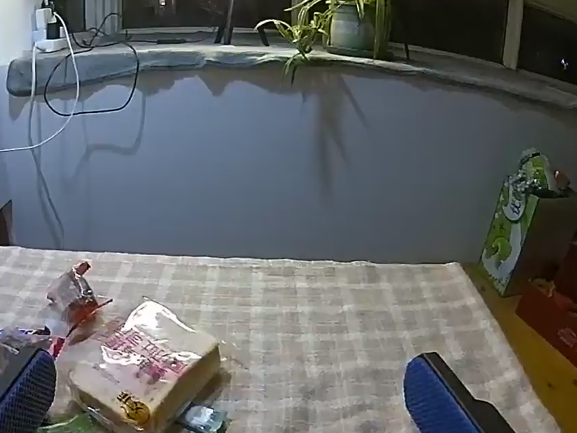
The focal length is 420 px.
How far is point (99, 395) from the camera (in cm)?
26.5
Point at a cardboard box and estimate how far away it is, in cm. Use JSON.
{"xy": [538, 308], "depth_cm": 67.5}
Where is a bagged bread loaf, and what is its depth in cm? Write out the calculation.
Location: (153, 364)
Edges: (101, 339), (189, 403)
Size in pixels = √((189 - 101)² + (403 - 339)²) = 109 px
True size ≈ 8.0 cm
Depth = focal length × true size / size in pixels = 420 × 8.0 / 109 = 30.8 cm
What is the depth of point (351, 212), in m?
0.868
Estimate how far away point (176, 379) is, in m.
0.287
